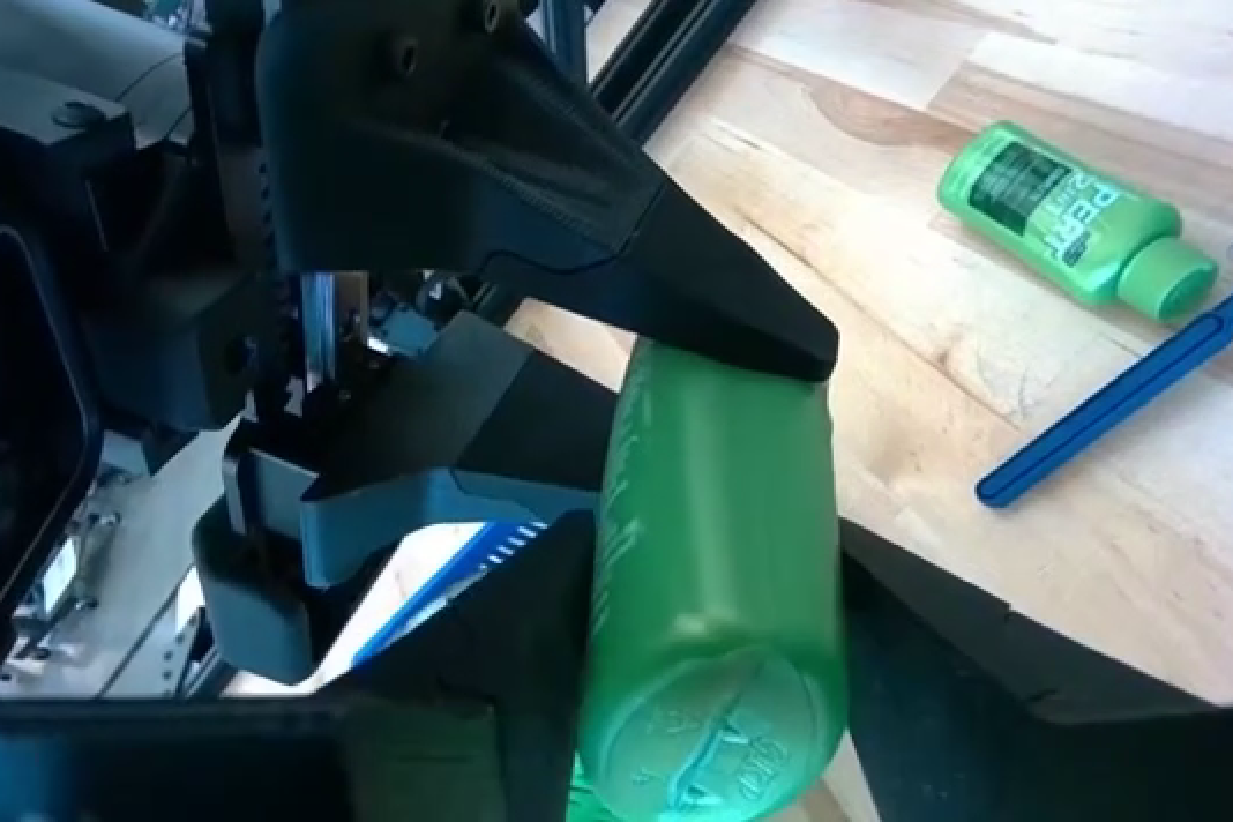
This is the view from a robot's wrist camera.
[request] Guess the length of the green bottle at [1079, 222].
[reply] Looks like 98 millimetres.
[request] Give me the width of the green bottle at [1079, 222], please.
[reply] The green bottle at [1079, 222]: about 37 millimetres.
